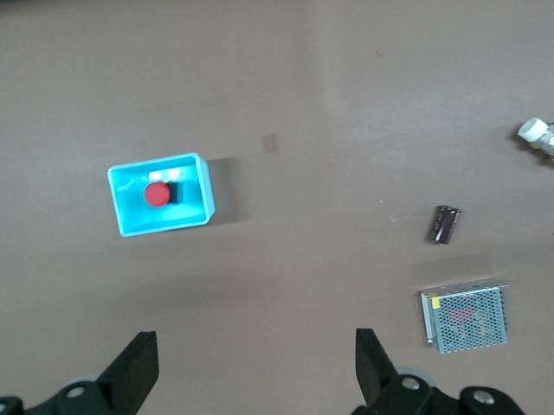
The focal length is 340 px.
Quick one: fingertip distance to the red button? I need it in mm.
Approximately 393 millimetres

